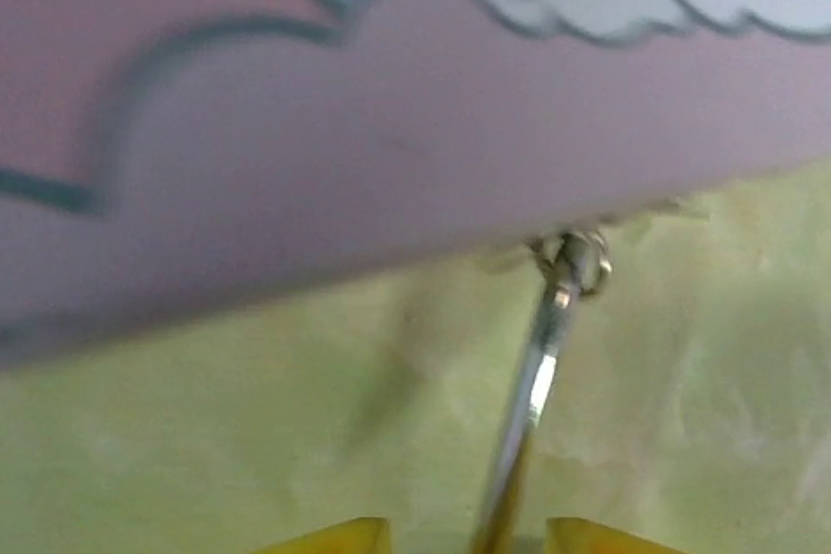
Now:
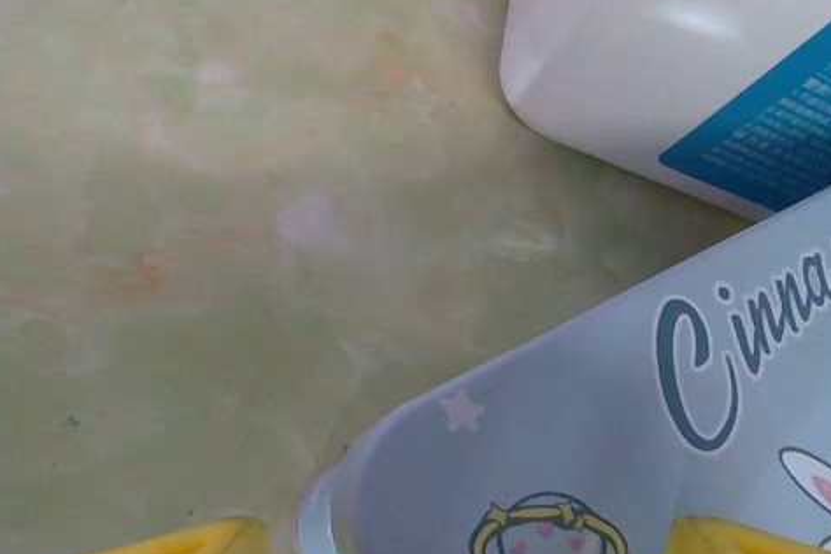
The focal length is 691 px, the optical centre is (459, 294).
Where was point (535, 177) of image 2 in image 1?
out of view
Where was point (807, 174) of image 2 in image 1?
out of view
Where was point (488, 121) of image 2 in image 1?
out of view
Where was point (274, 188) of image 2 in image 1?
out of view
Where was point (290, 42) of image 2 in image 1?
out of view
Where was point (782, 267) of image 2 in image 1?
out of view
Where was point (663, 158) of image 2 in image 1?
out of view
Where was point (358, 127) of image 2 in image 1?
out of view
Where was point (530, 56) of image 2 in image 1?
out of view
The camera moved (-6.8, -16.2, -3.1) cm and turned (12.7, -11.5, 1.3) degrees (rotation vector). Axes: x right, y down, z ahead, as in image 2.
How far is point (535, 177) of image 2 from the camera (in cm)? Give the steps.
Same point in image 1: out of view, so can't triangulate
Depth by eye ≈ 20.4 cm
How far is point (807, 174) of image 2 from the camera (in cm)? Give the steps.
Same point in image 1: out of view, so can't triangulate
Depth by eye ≈ 19.0 cm
